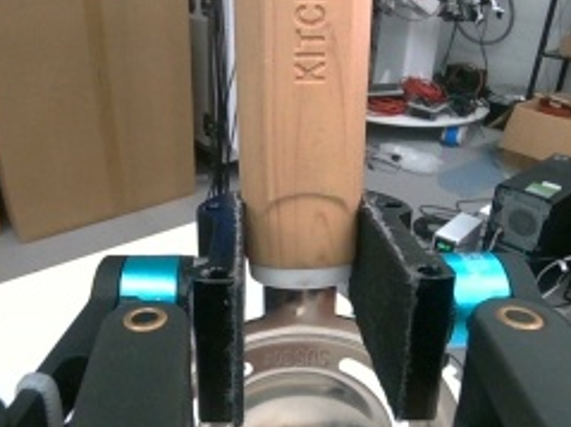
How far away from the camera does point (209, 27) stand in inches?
83.52

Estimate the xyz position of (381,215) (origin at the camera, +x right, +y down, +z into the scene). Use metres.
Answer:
(0.018, 0.000, 0.099)

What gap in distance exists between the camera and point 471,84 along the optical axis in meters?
3.127

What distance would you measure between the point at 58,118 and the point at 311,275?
5.967ft

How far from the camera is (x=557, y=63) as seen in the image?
9.902 ft

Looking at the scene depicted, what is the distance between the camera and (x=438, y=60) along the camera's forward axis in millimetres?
3290

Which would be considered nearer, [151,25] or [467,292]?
[467,292]

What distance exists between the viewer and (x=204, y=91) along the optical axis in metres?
2.223

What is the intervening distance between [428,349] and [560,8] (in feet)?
11.278

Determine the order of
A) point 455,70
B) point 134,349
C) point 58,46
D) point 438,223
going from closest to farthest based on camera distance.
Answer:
point 134,349
point 58,46
point 438,223
point 455,70

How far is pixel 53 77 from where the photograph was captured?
1.655m

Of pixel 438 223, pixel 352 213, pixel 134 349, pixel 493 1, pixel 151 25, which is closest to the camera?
pixel 134 349

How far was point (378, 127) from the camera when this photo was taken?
3073 millimetres

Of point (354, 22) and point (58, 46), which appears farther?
point (58, 46)

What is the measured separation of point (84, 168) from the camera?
183.9 cm

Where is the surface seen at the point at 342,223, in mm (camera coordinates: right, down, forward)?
(11, 2, 105)

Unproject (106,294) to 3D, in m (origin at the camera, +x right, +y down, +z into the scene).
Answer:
(-0.028, 0.013, 0.079)

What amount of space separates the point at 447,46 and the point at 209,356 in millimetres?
3670

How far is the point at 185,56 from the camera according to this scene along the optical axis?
193.9 centimetres

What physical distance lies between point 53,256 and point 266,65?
6.006 feet

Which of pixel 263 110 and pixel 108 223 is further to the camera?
pixel 108 223

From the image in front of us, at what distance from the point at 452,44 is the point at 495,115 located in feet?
2.109

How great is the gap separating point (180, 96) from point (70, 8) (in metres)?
0.515
